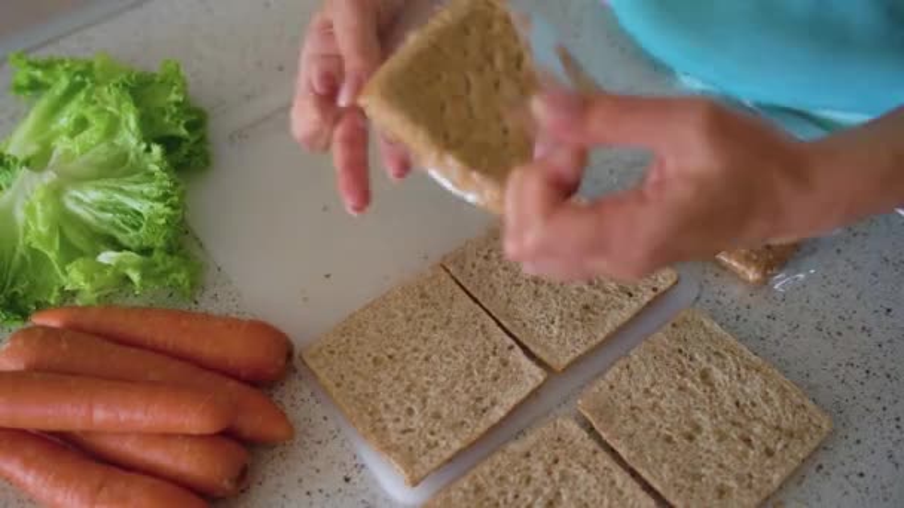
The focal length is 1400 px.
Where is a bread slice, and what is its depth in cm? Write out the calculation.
Pixel: (421, 372)
Opposite edges: (305, 360), (540, 381)
Size in the image = sqrt((540 - 305)**2 + (381 - 360)**2) = 236 px
True size ~ 13.4 cm
Distance = focal length * true size / size in the image = 1400 * 13.4 / 236 = 79.5 cm
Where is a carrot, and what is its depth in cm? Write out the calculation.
Pixel: (186, 336)
Opposite edges: (37, 312), (290, 354)
Size in the image = sqrt((290 - 37)**2 + (354 - 312)**2) = 256 px
True size ~ 14.6 cm
Distance = focal length * true size / size in the image = 1400 * 14.6 / 256 = 79.8 cm
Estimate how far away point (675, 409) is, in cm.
77.3
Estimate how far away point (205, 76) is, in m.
0.942
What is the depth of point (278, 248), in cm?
85.7
